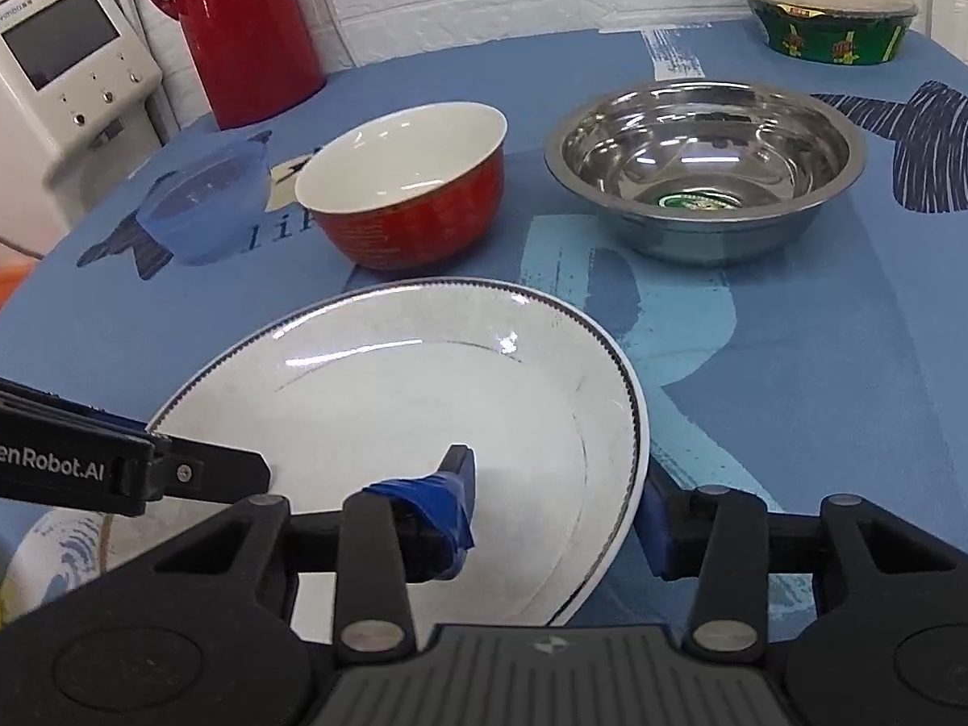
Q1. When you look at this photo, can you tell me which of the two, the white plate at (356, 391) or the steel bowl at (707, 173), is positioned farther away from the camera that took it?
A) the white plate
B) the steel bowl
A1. B) the steel bowl

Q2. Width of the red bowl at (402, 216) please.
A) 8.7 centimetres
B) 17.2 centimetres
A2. A) 8.7 centimetres

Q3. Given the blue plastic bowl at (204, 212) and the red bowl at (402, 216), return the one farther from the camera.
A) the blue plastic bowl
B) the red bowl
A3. A) the blue plastic bowl

